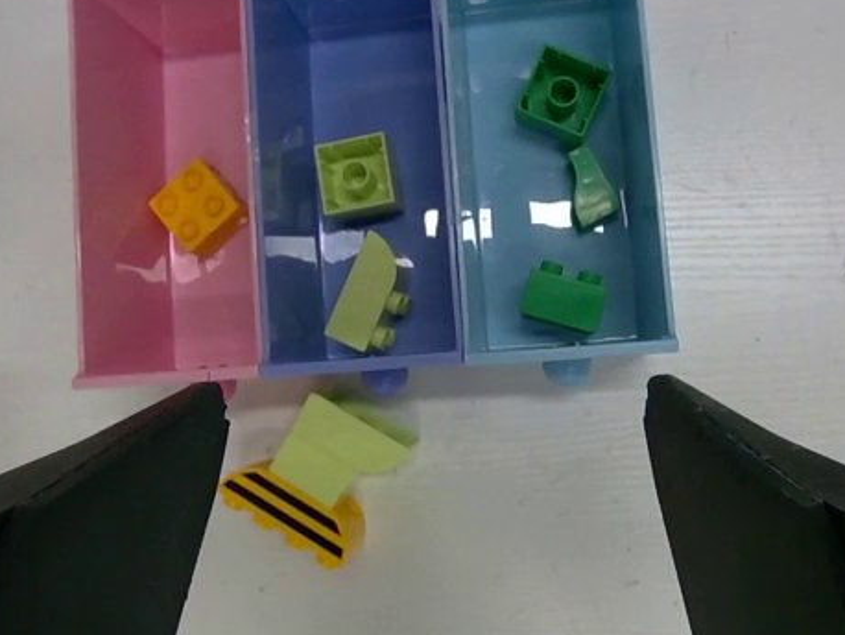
> Sweeping your eyes across from the right edge, would the pink bin at <166, 316> be seen after or before the midpoint?
after
> Suppose the image is mirrored so that its left and right trade places. Is the yellow brick at <200, 209> then on the right or left side?
right
> If the gripper moved sideways into the yellow brick at <200, 209>, which side of the gripper, right or left, would lead into the contact, as the camera sees it?
left
